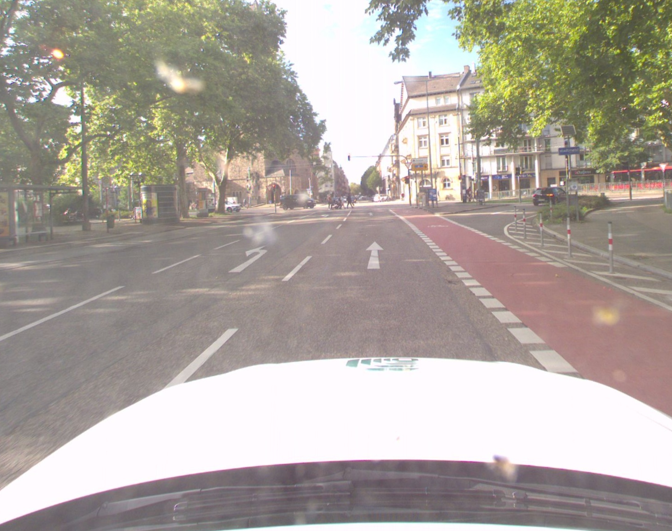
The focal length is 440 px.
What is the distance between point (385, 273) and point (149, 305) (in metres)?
4.03

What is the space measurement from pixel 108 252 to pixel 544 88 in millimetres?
22851

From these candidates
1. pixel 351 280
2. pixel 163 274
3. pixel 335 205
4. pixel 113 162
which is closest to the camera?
pixel 351 280

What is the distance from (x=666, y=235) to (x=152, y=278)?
42.7ft

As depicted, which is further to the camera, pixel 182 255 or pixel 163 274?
pixel 182 255

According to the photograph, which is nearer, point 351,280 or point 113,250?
point 351,280

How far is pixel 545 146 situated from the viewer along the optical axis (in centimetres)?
6987

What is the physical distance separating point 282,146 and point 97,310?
1606 inches

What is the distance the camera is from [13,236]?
1878 cm

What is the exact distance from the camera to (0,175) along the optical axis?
218 ft

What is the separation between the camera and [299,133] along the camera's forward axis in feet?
145

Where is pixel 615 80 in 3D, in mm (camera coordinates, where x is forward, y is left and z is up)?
(9505, -6677, 4274)

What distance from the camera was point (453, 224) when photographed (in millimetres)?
19564

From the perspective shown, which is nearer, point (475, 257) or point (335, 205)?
point (475, 257)

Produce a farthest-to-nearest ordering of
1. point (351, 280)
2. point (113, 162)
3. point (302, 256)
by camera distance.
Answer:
point (113, 162), point (302, 256), point (351, 280)

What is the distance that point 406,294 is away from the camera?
6.65 m

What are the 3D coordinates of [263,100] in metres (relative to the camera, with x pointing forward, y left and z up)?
(32.80, 5.47, 12.29)

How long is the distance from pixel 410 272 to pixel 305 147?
39.4 meters

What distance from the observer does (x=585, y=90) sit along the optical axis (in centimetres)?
977

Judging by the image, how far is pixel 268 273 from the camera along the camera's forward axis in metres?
8.92

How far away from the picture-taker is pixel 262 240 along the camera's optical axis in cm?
1646

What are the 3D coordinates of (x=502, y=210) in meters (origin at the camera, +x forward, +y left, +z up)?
(28.82, -11.23, 3.60)

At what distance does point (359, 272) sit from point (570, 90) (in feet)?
23.5
